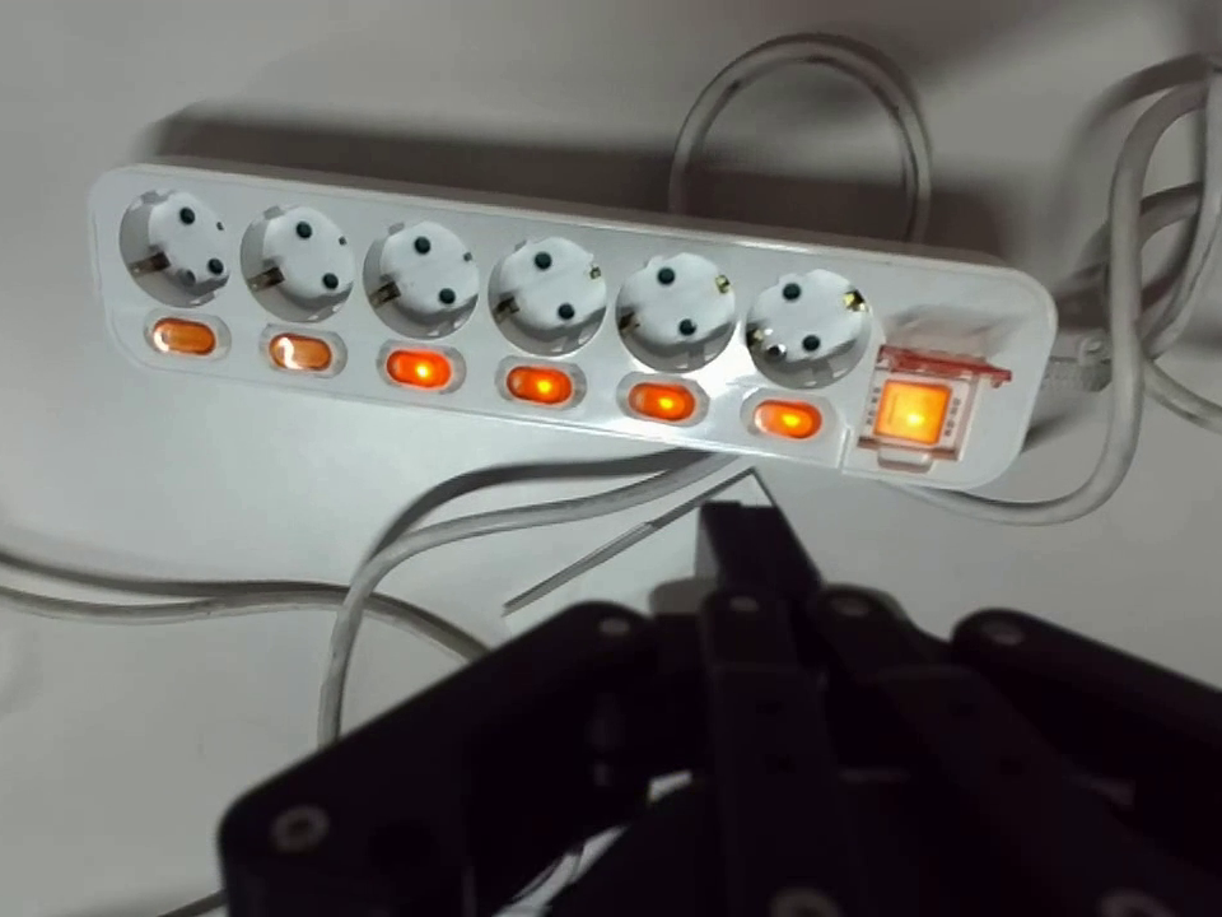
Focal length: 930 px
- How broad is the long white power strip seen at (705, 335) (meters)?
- roughly 0.072 meters
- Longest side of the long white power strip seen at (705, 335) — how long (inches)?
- roughly 12.3 inches
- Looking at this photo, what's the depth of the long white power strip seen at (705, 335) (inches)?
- roughly 12.6 inches
